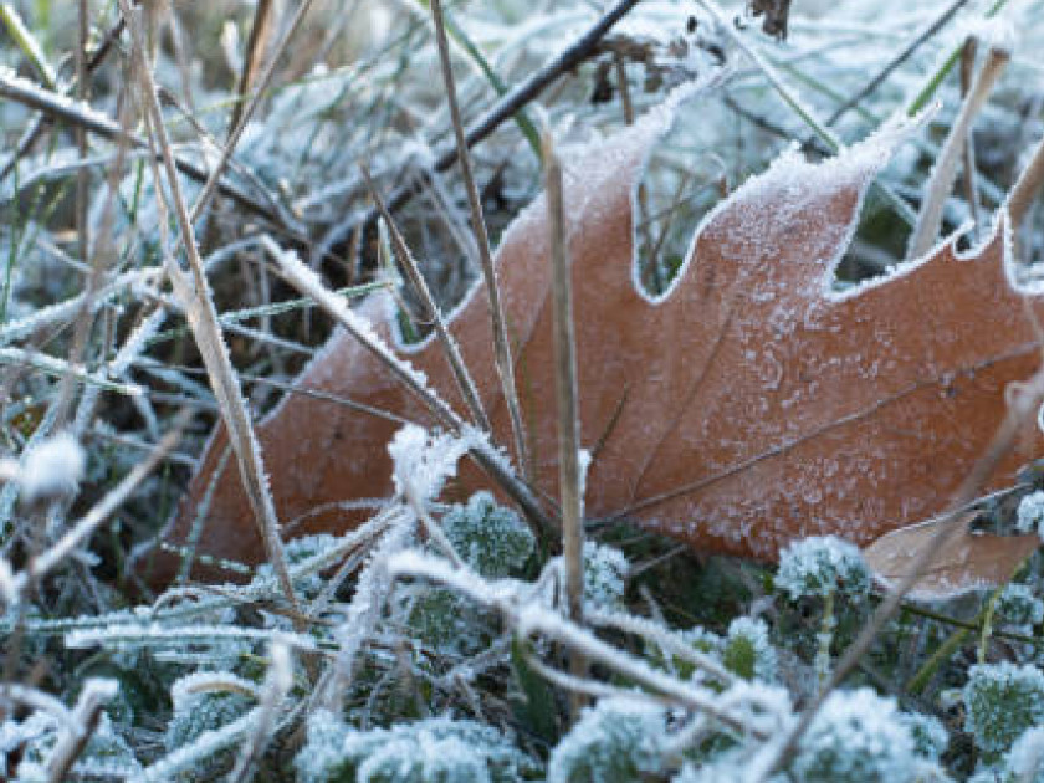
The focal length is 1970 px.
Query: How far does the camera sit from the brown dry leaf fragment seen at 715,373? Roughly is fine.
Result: about 29 centimeters
